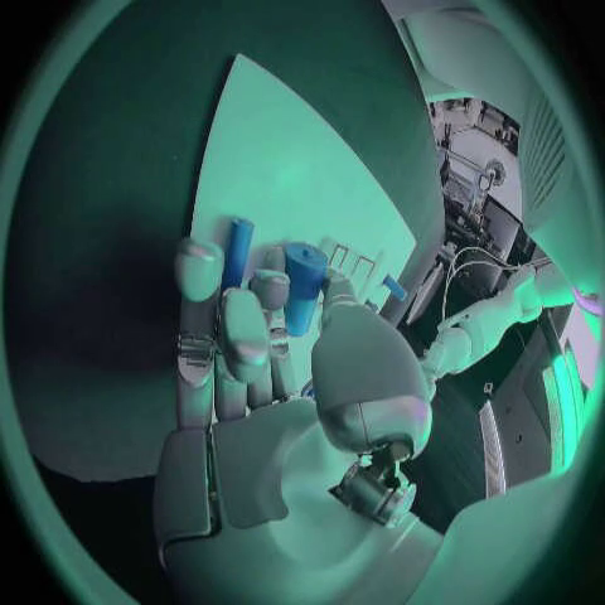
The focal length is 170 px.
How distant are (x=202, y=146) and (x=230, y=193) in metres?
0.03

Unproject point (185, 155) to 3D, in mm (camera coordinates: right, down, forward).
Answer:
(-60, -62, 65)

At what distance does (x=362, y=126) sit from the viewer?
0.11 metres

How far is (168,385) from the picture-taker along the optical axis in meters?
0.12

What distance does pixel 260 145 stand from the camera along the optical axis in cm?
8.2

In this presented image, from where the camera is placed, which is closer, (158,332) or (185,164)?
(185,164)

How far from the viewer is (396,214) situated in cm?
21.0

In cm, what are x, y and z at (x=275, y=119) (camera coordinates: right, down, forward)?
(-1.4, -8.6, 7.8)

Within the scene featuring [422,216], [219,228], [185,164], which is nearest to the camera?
[185,164]

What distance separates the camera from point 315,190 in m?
0.12

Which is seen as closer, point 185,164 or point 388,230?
point 185,164

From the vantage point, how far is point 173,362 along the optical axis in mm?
118

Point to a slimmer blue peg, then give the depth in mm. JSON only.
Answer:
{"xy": [237, 250], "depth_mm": 91}

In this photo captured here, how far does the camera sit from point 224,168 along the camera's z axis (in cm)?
7.8

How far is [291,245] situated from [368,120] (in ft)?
0.38

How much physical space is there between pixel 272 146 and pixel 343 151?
0.06 metres

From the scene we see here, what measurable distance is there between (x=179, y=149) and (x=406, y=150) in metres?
0.24

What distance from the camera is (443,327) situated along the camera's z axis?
12.95 inches
